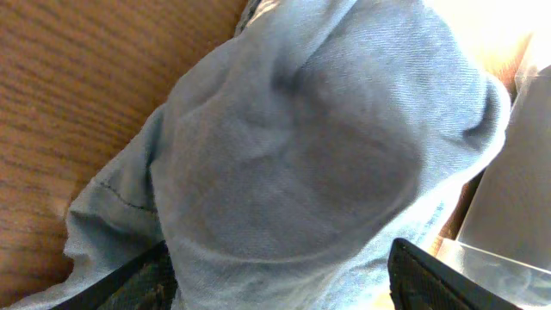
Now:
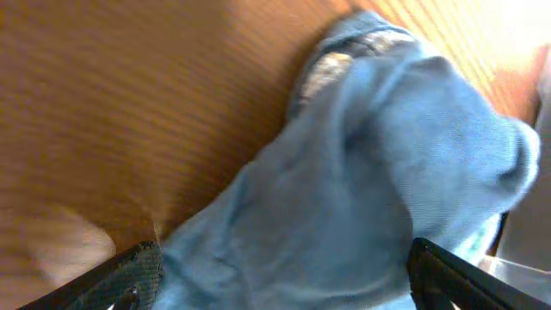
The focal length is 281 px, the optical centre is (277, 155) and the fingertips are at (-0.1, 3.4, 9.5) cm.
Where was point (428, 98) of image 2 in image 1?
[389, 28]
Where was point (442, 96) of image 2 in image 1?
[405, 25]
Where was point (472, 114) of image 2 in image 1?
[439, 49]
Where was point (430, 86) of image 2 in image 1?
[392, 13]
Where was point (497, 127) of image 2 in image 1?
[465, 69]
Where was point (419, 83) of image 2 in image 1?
[380, 8]
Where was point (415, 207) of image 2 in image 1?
[369, 157]
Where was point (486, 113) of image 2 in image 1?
[455, 49]
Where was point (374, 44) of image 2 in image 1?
out of view
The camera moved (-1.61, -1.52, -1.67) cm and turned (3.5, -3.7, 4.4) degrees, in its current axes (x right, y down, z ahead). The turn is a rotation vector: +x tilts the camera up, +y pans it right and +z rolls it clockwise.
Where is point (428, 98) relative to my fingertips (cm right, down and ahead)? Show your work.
Same point in image 1: (389, 28)
Lens distortion: small
Without the rotation = (389, 28) rotated by (-3.5, 3.7, -4.4) degrees = (398, 36)
Disparity in y = 36 - 98 = -62 px
Pixels from centre = 36 - 155 = -119 px
Depth = (focal length × move down - pixels from centre × move ahead) / disparity = (281 × (-1.52) - (-119) × (-1.67)) / (-62) = (-427.12 - 198.73) / (-62) = -625.85 / (-62) = 10.1 cm
Right of the camera = (x - centre x) × depth / focal length = (428 - 277) × 10.1 / 281 = 5.4 cm
Down from the camera = (y - centre y) × depth / focal length = (98 - 155) × 10.1 / 281 = -2.0 cm
From the fingertips = (right, down, depth) - fingertips = (5.4, -2.0, 10.1) - (-0.1, 3.4, 9.5) = (5.5, -5.4, 0.6) cm
Between the fingers? no
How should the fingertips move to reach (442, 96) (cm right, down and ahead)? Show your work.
Same point in image 1: (405, 25)
Lens distortion: small
Without the rotation = (405, 25) rotated by (-3.5, 3.7, -4.4) degrees = (414, 32)
Disparity in y = 32 - 96 = -64 px
Pixels from centre = 32 - 155 = -123 px
Depth = (focal length × move down - pixels from centre × move ahead) / disparity = (281 × (-1.52) - (-123) × (-1.67)) / (-64) = (-427.12 - 205.41) / (-64) = -632.53 / (-64) = 9.9 cm
Right of the camera = (x - centre x) × depth / focal length = (442 - 277) × 9.9 / 281 = 5.8 cm
Down from the camera = (y - centre y) × depth / focal length = (96 - 155) × 9.9 / 281 = -2.1 cm
From the fingertips = (right, down, depth) - fingertips = (5.8, -2.1, 9.9) - (-0.1, 3.4, 9.5) = (5.9, -5.5, 0.4) cm
Between the fingers? no
